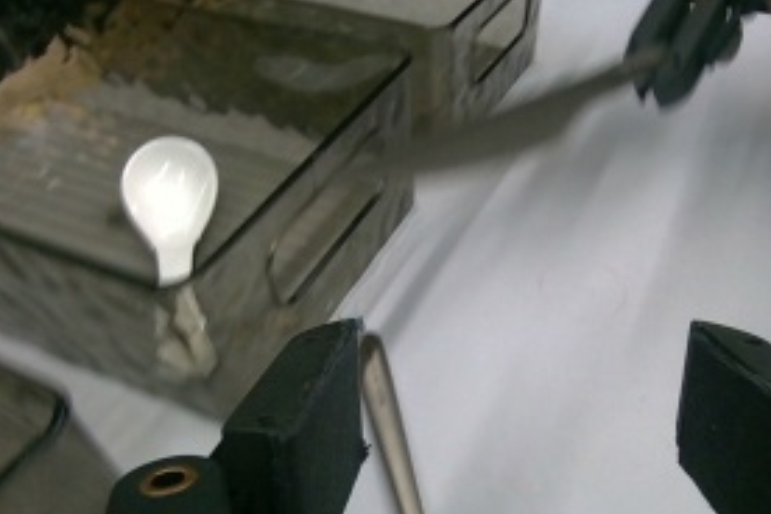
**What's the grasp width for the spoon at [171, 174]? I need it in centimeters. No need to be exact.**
4 cm or so.

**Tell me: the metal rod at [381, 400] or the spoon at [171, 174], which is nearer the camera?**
The metal rod is nearer.

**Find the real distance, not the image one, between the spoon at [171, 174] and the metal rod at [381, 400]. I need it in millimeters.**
Just about 160 mm.

